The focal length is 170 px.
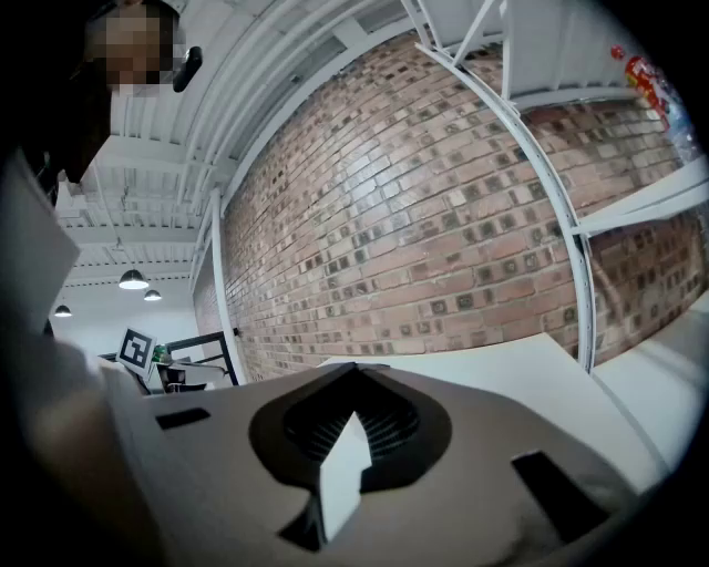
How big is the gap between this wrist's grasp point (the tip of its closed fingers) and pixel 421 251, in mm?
479

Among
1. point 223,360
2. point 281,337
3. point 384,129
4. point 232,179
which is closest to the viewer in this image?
point 384,129

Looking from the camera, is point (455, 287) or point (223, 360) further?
point (223, 360)

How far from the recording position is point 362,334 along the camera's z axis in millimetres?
654

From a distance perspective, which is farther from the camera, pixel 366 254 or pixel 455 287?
pixel 366 254

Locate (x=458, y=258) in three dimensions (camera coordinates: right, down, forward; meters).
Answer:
(0.304, -0.068, 0.447)

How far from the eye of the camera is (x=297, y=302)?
0.880 meters

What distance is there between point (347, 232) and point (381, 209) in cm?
16.7

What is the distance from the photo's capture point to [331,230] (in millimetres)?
710

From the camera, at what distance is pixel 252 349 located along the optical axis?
1373 millimetres

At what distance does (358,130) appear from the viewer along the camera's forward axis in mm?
593

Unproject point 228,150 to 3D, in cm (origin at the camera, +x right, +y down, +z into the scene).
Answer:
(-154.2, -160.5, 142.6)

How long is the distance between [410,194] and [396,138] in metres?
0.249

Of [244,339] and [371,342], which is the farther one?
[244,339]

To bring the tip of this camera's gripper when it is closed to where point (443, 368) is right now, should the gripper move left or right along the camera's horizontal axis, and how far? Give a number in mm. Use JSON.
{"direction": "right", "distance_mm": 247}

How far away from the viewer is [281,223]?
3.039ft

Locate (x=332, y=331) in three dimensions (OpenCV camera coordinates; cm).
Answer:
(-10.3, 23.0, 74.4)

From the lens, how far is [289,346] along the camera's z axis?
0.964m

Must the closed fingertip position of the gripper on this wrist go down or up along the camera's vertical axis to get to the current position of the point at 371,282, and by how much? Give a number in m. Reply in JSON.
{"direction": "up", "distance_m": 0.048}

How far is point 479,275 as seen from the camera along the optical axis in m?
0.417

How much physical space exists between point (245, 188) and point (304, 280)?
1.233 meters

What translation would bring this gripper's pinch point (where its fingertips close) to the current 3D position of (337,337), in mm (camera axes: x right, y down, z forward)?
(-74, 199, 626)

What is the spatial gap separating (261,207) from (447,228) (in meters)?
1.205

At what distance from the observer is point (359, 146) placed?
0.599m

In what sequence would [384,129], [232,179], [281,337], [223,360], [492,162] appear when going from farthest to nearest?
[232,179] > [223,360] > [281,337] > [384,129] > [492,162]

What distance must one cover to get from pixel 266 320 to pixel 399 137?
51.46 inches

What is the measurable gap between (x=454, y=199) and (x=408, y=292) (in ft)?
1.082
